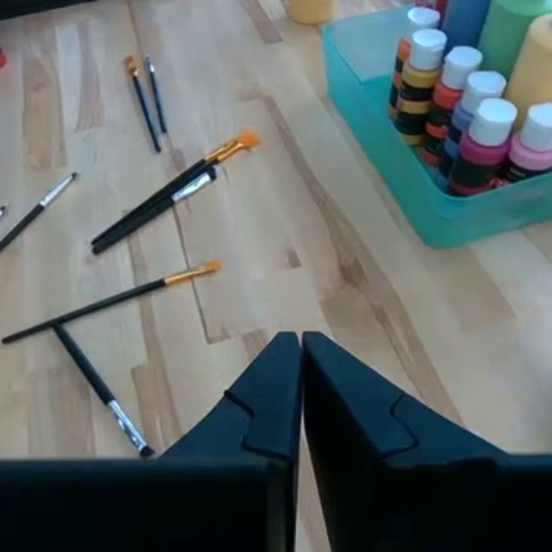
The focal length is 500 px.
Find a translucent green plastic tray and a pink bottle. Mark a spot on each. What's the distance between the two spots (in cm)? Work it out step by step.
Translucent green plastic tray: pixel (451, 220), depth ≈ 35.9 cm
Pink bottle: pixel (535, 143), depth ≈ 33.3 cm
Difference in the image plane ≈ 6.8 cm
Depth difference = 35.9 - 33.3 = 2.6 cm
Distance = √(difference in the image plane² + depth difference²) = √(6.8² + 2.6²) = 7.3 cm
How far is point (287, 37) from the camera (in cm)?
58.8
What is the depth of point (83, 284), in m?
0.396
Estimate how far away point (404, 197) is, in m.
0.408
